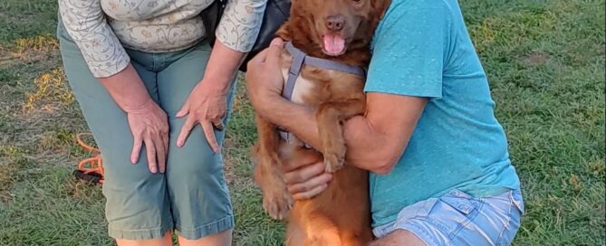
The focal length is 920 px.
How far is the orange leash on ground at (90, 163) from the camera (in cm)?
473.8
